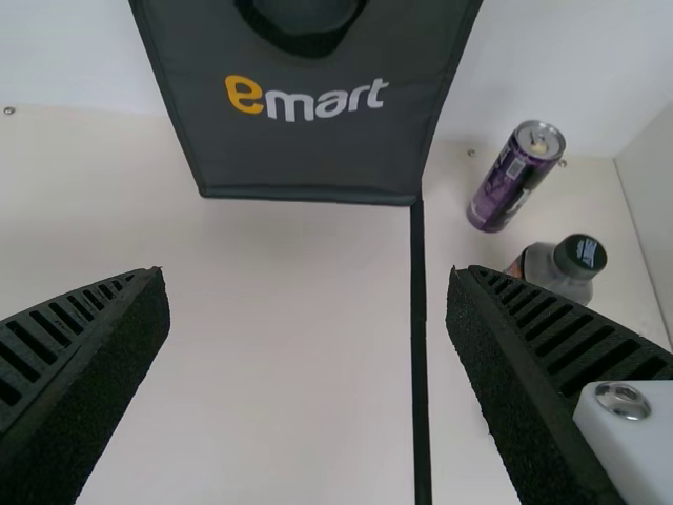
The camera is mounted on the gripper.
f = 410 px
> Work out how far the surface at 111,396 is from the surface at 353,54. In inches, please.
13.1
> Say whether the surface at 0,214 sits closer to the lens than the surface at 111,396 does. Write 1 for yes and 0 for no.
0
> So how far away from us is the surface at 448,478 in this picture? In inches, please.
16.4
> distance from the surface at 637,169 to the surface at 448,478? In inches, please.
19.6
